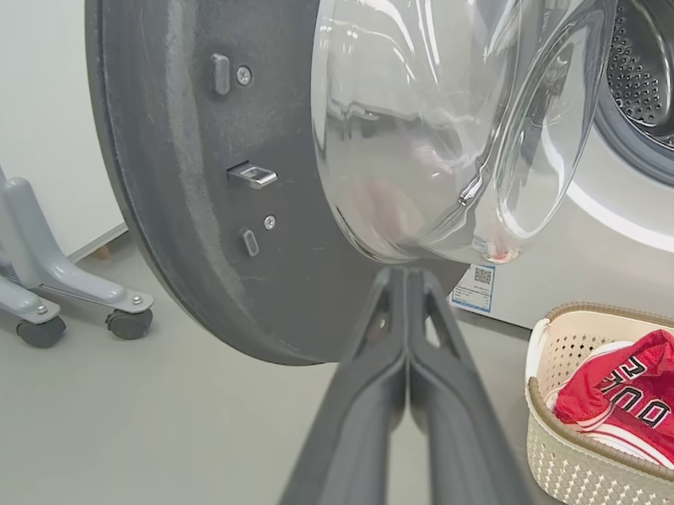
Who's farther from the camera here, the surface at column 113, row 453 or the surface at column 138, row 121?

Of the surface at column 113, row 453 and the surface at column 138, row 121, the more distant from the viewpoint is the surface at column 113, row 453.

Estimate how far from the lens the surface at column 542, row 455 is. I need it in mm.

In this image, the depth of the surface at column 542, row 455 is roughly 498 millimeters.

what depth is the grey floor at pixel column 24, row 452 at
I need it in mm.

Seen from the camera, the grey floor at pixel column 24, row 452 lies at a depth of 666 millimeters.

the camera and the surface at column 84, row 296 less than 1300 millimeters apart? (Y/N)

Y

Which is nearer in depth, the surface at column 589, row 387 or the surface at column 236, row 211?

Between the surface at column 589, row 387 and the surface at column 236, row 211, the one that comes first in depth is the surface at column 236, row 211.

